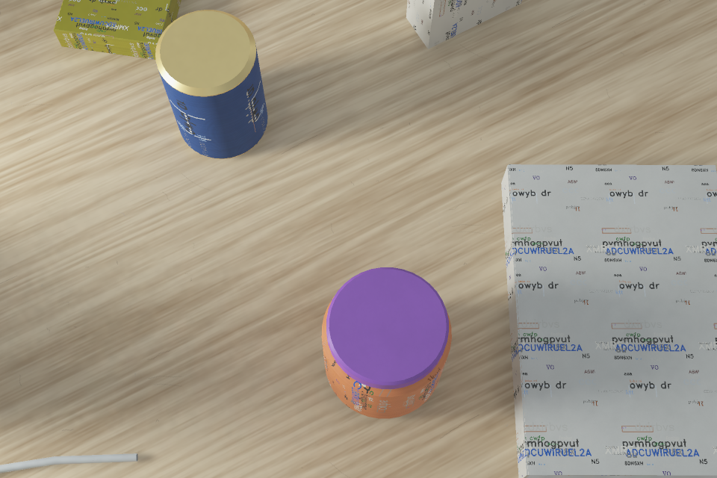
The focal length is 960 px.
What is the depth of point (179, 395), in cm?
71.9
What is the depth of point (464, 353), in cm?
73.2
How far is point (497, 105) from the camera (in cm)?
81.1
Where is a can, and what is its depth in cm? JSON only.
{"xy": [213, 83], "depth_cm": 69.1}
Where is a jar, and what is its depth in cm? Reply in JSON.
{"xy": [385, 342], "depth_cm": 63.1}
